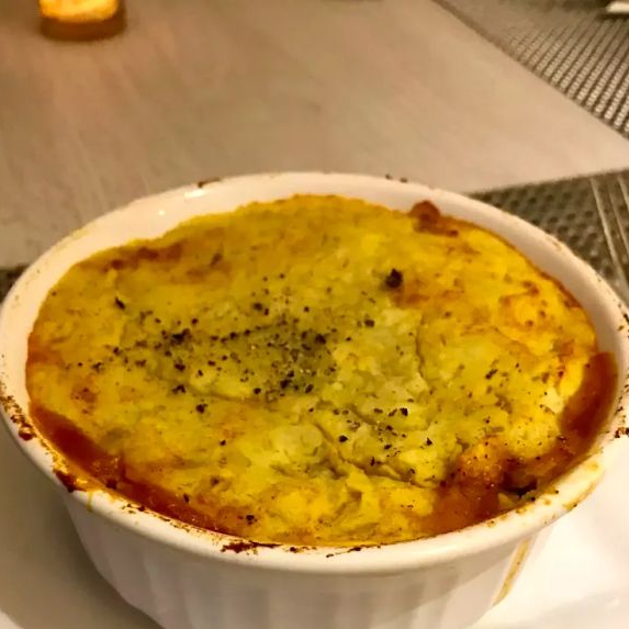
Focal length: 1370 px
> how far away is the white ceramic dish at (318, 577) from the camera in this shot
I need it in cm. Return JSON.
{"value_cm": 29.8}
